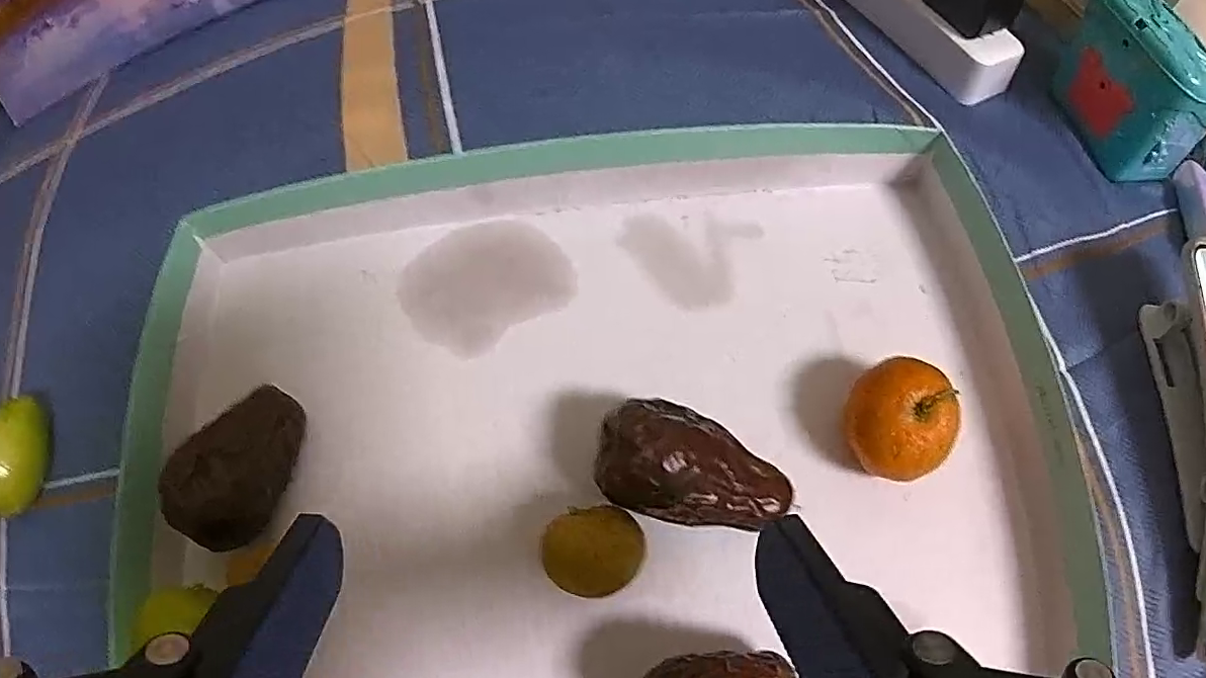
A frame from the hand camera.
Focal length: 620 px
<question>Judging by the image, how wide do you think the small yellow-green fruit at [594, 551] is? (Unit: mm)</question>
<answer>roughly 27 mm</answer>
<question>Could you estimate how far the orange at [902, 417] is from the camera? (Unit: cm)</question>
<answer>The camera is 14.7 cm from the orange at [902, 417].</answer>
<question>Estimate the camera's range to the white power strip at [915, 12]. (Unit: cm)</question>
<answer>Depth: 22.8 cm.</answer>
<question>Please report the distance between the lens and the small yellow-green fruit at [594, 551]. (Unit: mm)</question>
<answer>About 149 mm from the camera.</answer>
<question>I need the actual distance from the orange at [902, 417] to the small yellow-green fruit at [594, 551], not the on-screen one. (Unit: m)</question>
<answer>About 0.090 m, straight-line.</answer>
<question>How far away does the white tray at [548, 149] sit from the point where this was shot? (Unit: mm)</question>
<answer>It's 198 mm away.</answer>
